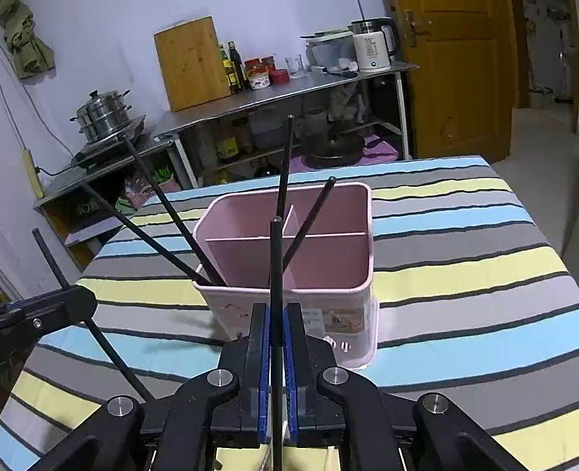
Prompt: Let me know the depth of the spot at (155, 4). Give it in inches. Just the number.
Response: 47.0

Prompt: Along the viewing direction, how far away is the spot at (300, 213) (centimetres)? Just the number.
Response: 29.3

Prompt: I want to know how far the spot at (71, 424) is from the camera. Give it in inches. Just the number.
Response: 10.3

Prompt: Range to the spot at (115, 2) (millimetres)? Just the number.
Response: 1122

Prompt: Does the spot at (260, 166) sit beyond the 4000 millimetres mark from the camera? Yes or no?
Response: No

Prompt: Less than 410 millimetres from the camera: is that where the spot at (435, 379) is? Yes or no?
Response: Yes

